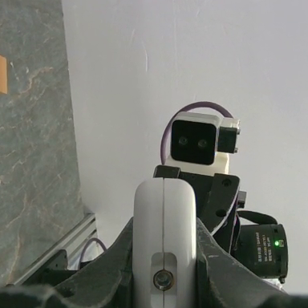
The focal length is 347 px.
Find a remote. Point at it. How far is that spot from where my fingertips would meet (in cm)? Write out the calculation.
Where the fingertips would meet: at (165, 223), depth ≈ 14.9 cm
Remote: at (164, 225), depth ≈ 9.7 cm
Ahead = object depth − fingertip depth = 9.7 − 14.9 = -5.2 cm
Right of the fingertips ≈ 0.1 cm
Down from the fingertips ≈ -0.6 cm
Straight-line distance = √(ahead² + right² + down²) = √((-5.2)² + 0.1² + (-0.6)²) = 5.2 cm
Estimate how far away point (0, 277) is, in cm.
48.9
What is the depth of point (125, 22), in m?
0.790
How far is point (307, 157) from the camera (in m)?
0.810
